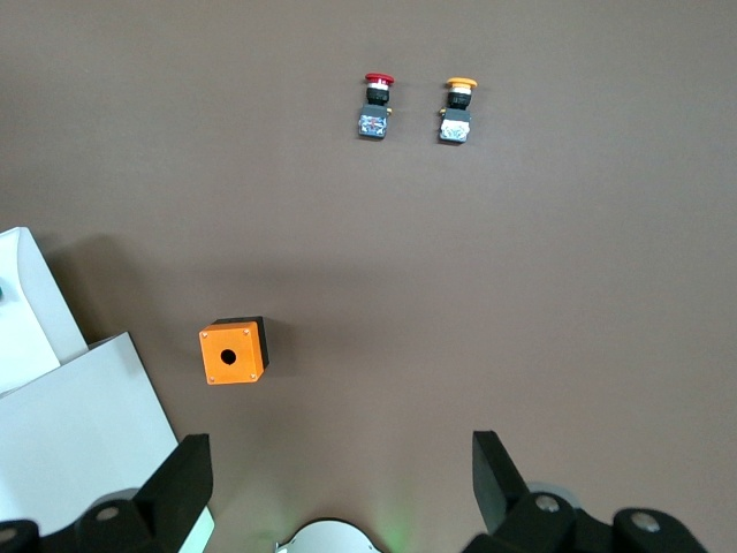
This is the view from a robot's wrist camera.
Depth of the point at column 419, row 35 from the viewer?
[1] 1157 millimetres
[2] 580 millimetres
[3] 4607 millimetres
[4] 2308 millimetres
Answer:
[2]
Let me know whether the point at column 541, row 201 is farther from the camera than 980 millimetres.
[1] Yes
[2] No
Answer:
[2]
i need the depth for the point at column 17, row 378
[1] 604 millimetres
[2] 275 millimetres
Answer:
[1]
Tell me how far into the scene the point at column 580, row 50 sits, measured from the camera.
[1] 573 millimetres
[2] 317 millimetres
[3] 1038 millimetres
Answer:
[1]
